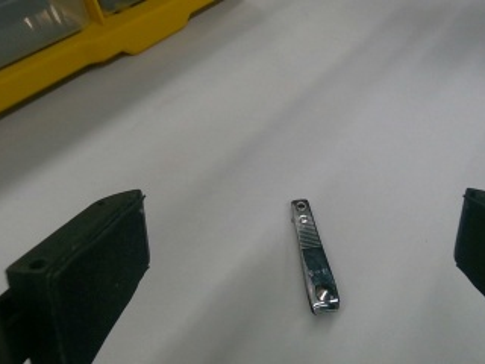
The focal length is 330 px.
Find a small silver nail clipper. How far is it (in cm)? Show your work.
Position in the image: (312, 252)
Edges: (301, 258), (324, 253)
Apparent size = sqrt((324 - 301)^2 + (258 - 253)^2) = 24 px
Real size: about 1.1 cm
Depth = focal length * real size / apparent size = 330 * 1.1 / 24 = 15.1 cm
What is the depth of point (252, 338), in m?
0.134
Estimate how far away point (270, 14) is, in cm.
27.5
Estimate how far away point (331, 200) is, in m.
0.173
